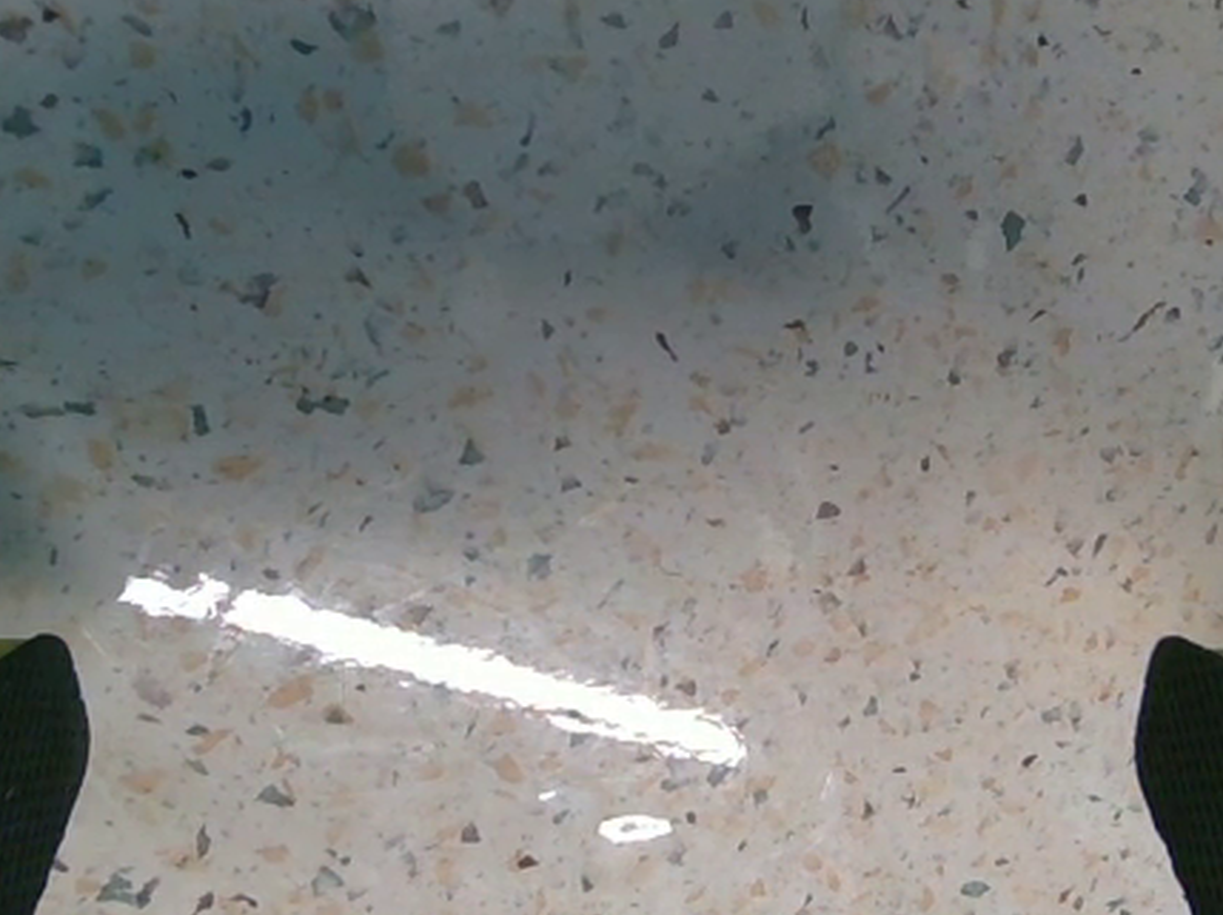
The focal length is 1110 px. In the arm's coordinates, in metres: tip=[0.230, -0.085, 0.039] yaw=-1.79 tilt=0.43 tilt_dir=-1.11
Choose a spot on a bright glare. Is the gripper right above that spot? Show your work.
Bright glare: pixel (429, 654)
Spot straight below the gripper: (520, 555)
Offset right in the image ≈ -0.010 m
Offset up in the image ≈ -0.009 m
Image right, in the arm's axes = (cos(yaw), sin(yaw)) = (cos(-1.79), sin(-1.79)) = (-0.217, -0.976)
Image up, in the arm's axes = (-sin(yaw), cos(yaw)) = (0.976, -0.217)
Move = offset right × image right + offset up × image up = -0.010 × (-0.217, -0.976) + (-0.009) × (0.976, -0.217) = (-0.007, 0.012) m
Goal = tip + move = (0.230, -0.085) + (-0.007, 0.012) = (0.223, -0.073) m
Length of the move = √((-0.007)² + 0.012²) = 0.014 m
Lined up (within 0.02 m)? 0.014 < 0.02, so yes
